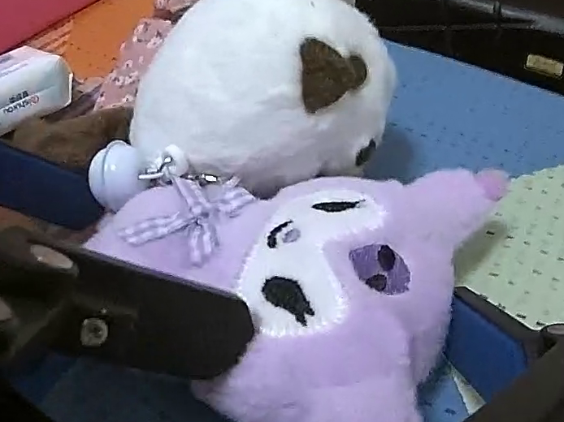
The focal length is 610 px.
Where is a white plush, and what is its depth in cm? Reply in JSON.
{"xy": [220, 94], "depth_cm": 15.9}
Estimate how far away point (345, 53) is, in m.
0.159
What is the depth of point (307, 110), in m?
0.156
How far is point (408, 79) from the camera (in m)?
0.274
